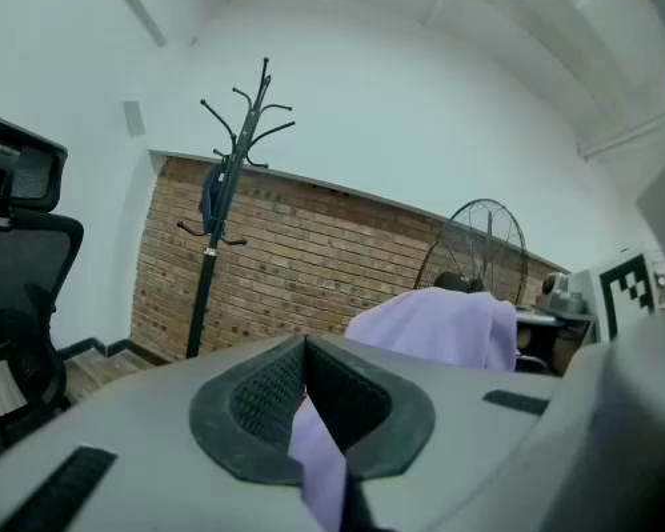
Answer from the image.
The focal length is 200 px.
the spot at pixel (137, 172) depth estimate: 30 inches
the spot at pixel (275, 171) depth estimate: 36 inches
the spot at pixel (273, 278) observed depth: 42 inches
distant one of the spot at pixel (292, 215), the spot at pixel (356, 347): the spot at pixel (292, 215)
the spot at pixel (188, 219) distance from lens: 39 inches
3D dist the spot at pixel (275, 171) to the spot at pixel (356, 347): 40 inches
viewer distance to the spot at pixel (236, 279): 41 inches
